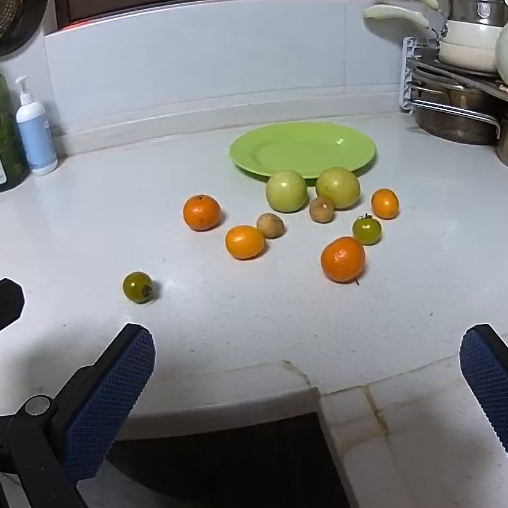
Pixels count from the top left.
Out of the green plate at <307, 147> and the tomato at <344, 256>, closest to the camera is the tomato.
Side to side, the width of the tomato at <344, 256> is about 1.6 inches.
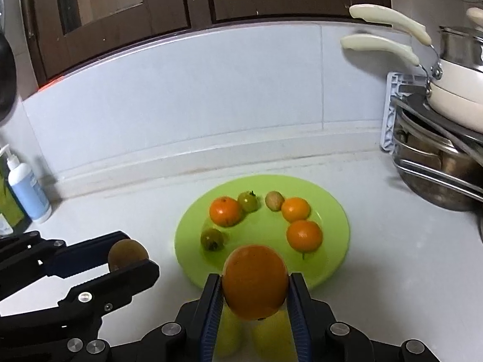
Out of the green plate at <265, 227> and the large orange at <254, 271>, closest to the camera is the large orange.
Side to side, the width of the large orange at <254, 271> is about 1.1 inches.
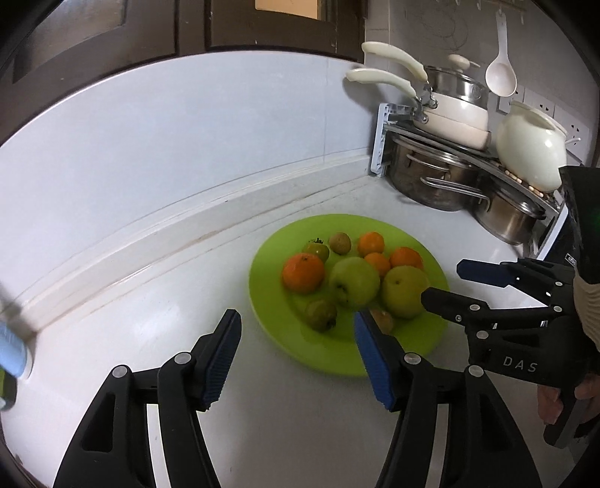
Side to side, the width of the large green fruit at <355, 280> is about 1.8 inches.
